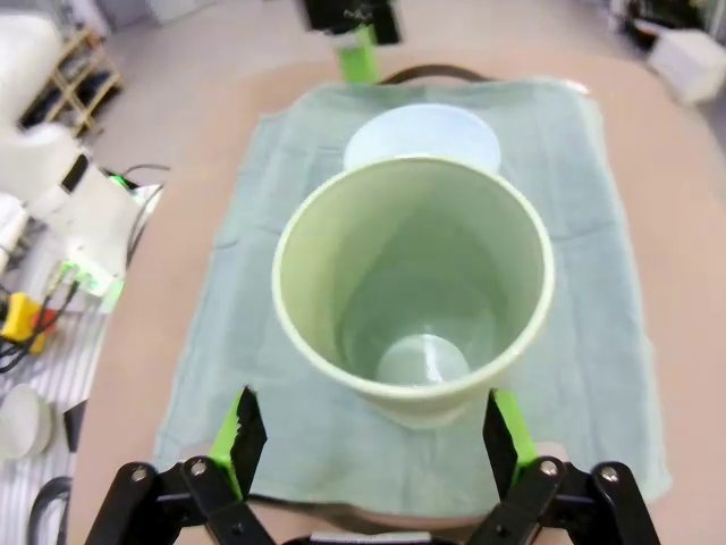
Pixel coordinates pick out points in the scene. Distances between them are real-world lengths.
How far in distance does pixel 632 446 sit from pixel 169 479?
24.6cm

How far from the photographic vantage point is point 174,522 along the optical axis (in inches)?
3.51

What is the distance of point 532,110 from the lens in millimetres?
353

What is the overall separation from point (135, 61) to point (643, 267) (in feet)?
12.511

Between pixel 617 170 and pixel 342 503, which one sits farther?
pixel 617 170

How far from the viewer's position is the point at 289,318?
5.01 inches

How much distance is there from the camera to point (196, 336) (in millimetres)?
316

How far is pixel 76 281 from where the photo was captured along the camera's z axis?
511 mm

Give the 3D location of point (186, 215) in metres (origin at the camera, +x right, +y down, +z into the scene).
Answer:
(-0.187, -0.069, 0.391)

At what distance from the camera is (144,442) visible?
0.921 ft

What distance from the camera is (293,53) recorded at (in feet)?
7.146

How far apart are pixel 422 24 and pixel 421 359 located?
8.086 ft

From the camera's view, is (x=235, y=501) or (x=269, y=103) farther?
(x=269, y=103)

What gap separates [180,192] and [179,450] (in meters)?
0.272

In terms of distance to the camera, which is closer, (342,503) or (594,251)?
(342,503)

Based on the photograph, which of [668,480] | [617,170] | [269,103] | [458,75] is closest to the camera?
[668,480]

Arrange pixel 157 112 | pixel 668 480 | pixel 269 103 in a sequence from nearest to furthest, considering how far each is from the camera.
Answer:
pixel 668 480, pixel 269 103, pixel 157 112

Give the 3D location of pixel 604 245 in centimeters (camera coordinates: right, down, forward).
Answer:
(17.5, -2.7, 27.1)

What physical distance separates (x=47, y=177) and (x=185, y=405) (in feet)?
1.150

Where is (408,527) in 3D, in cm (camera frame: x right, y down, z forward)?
(2.5, 15.3, 22.5)

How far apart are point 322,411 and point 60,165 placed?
1.443 feet

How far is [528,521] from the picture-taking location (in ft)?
0.233

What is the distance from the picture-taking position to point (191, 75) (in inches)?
91.77
